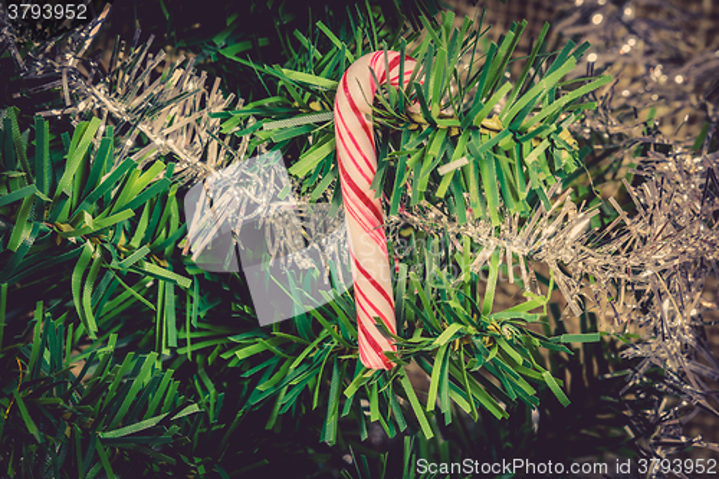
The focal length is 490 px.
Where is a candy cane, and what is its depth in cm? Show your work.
Pixel: (364, 199)
Opposite edges: (361, 58), (373, 368)
Size in pixels = √((373 - 361)² + (368 - 58)²) = 310 px
Real size ≈ 13.3 cm
Depth = focal length · real size / size in pixels = 490 · 13.3 / 310 = 21.0 cm
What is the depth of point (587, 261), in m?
0.229
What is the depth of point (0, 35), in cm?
20.3
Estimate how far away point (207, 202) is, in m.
0.231
